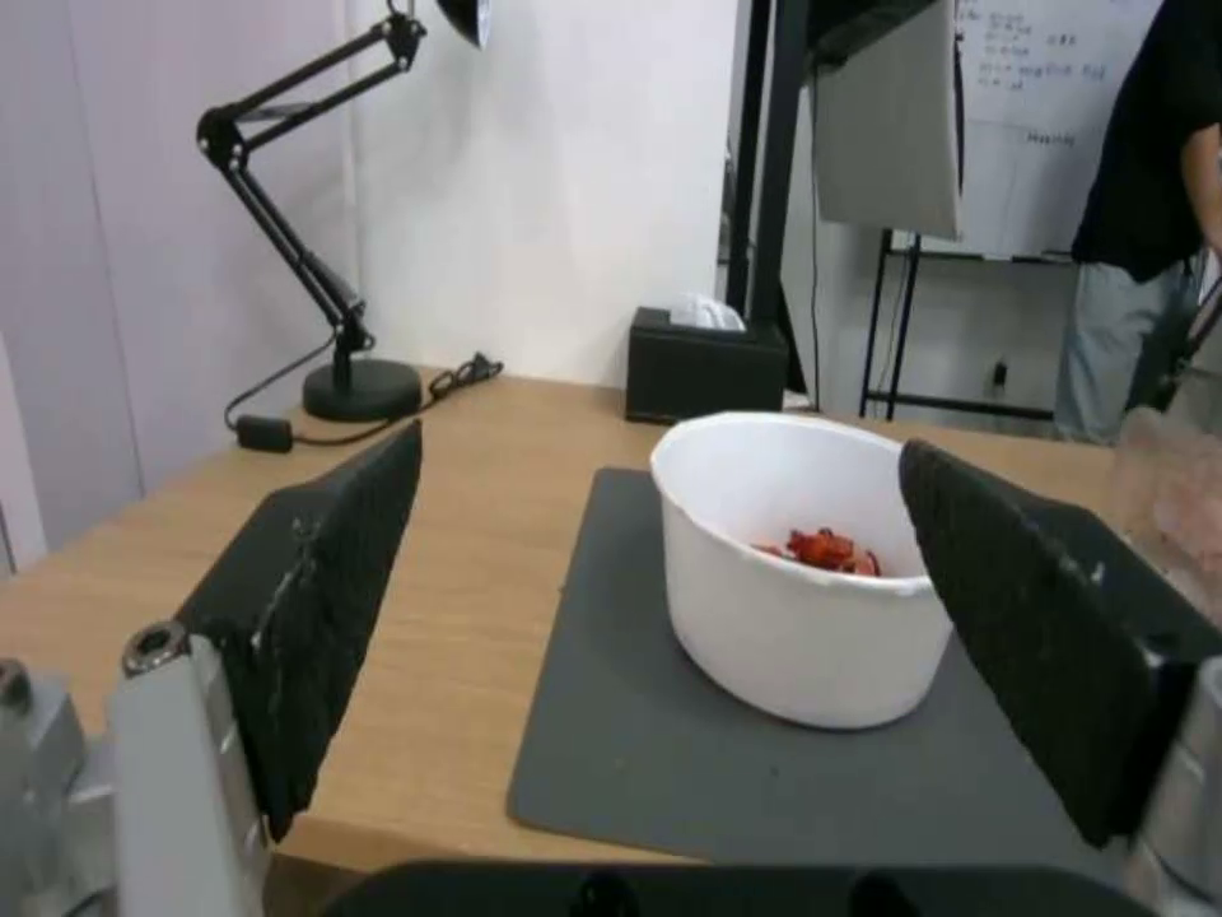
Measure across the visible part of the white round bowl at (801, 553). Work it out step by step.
Actual size ≈ 21.9 cm
Edges: (785, 415), (823, 726)
Apparent size = √((823 - 785)² + (726 - 415)²) = 313 px
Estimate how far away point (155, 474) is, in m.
1.03
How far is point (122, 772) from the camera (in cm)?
6.2
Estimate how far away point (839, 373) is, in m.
2.99
